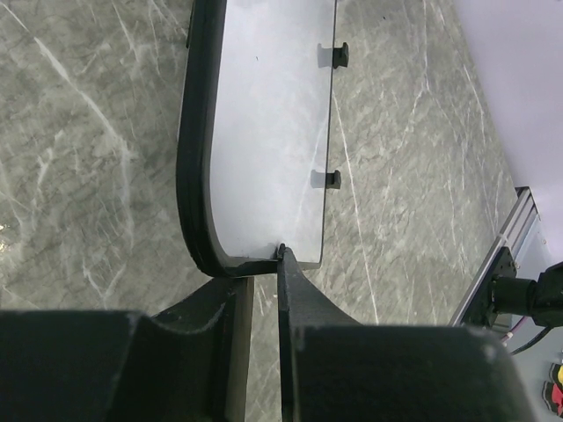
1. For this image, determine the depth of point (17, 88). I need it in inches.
9.2 in.
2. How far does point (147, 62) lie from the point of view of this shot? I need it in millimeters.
285 mm.
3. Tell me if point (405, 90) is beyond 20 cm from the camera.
Yes.
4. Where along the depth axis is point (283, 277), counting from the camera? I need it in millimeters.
108 mm.
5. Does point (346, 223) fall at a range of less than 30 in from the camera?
Yes.
